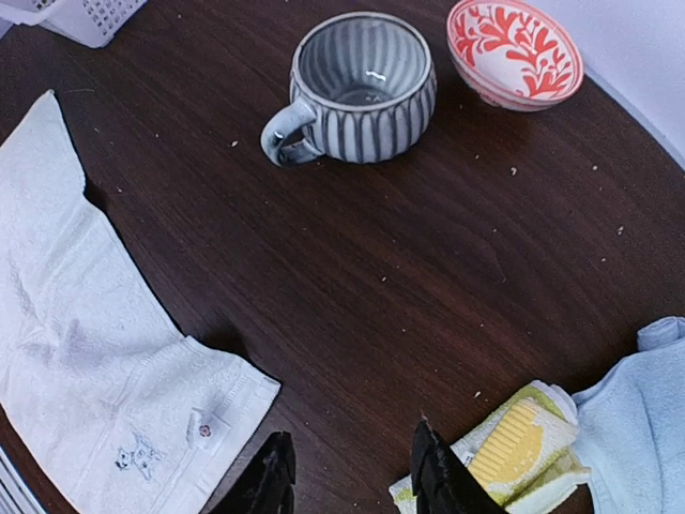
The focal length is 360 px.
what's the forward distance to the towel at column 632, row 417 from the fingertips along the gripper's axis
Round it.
6 centimeters
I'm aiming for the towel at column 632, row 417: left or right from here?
Right
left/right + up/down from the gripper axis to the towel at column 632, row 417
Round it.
Right: 20 centimeters and down: 10 centimeters
